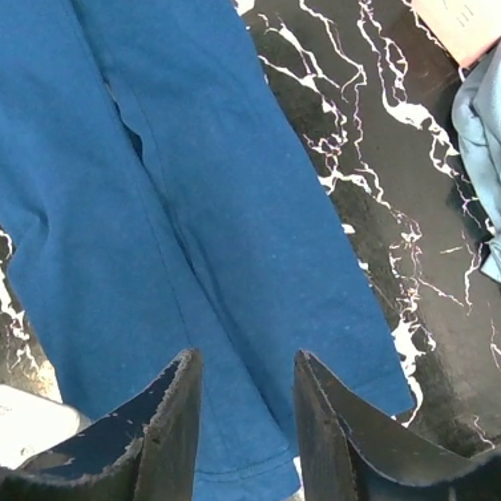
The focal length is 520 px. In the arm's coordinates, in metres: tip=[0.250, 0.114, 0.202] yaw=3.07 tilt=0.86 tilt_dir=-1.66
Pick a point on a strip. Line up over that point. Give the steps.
Strip: pixel (153, 210)
Going straight down, the gripper lands at: (244, 324)
Error right in the picture ≈ -0.055 m
Error up in the picture ≈ 0.071 m
Picture right, in the arm's axes = (cos(yaw), sin(yaw)) = (cos(3.07), sin(3.07)) = (-0.997, 0.072)
Picture up, in the arm's axes = (-sin(yaw), cos(yaw)) = (-0.072, -0.997)
Move = error right × picture right + error up × picture up = -0.055 × (-0.997, 0.072) + 0.071 × (-0.072, -0.997) = (0.050, -0.075) m
Goal = tip + move = (0.250, 0.114) + (0.050, -0.075) = (0.300, 0.039) m
Length of the move = √(0.050² + (-0.075)²) = 0.090 m
Lined up already (within 0.02 m)? 0.090 ≥ 0.02, so no
